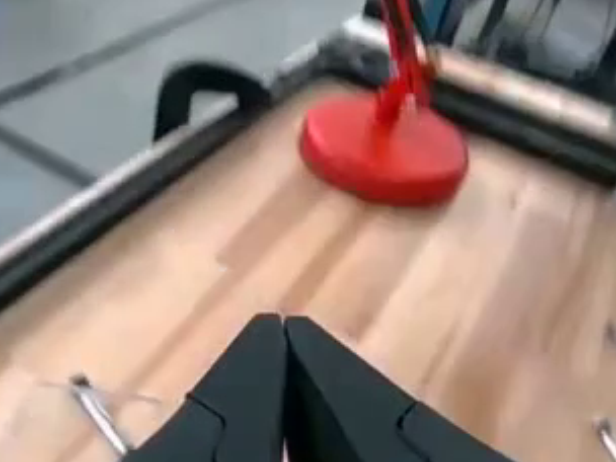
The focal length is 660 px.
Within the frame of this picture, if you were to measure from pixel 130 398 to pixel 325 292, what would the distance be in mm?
155

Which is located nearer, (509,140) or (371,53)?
(509,140)

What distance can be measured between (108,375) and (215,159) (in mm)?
241

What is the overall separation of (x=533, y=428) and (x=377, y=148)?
0.845 feet

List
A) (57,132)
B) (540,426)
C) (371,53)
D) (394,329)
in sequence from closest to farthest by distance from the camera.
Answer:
(540,426), (394,329), (371,53), (57,132)

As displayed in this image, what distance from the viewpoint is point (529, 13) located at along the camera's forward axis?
2562mm

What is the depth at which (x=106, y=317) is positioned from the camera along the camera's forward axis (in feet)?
1.28

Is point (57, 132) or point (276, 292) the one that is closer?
point (276, 292)

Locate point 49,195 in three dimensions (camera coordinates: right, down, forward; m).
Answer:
(-0.725, -0.100, 1.769)

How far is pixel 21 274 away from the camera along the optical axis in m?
0.38

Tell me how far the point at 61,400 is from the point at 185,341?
0.08 meters

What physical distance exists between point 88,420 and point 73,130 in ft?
6.17

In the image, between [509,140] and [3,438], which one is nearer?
[3,438]

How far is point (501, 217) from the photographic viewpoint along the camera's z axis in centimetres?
56.8

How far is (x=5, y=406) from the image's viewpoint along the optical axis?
32.7 centimetres

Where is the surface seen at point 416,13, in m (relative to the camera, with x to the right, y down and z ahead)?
(0.089, -0.184, 0.569)

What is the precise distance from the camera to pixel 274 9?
316.3cm

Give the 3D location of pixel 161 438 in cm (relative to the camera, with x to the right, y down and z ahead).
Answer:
(-1.5, 2.1, 6.4)

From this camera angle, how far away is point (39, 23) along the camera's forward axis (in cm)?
259.9

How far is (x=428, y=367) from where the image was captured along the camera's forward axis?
0.42m

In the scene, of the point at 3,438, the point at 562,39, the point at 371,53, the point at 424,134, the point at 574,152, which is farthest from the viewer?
the point at 562,39

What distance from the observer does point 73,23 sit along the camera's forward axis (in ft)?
8.72

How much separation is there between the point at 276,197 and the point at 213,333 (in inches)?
6.13
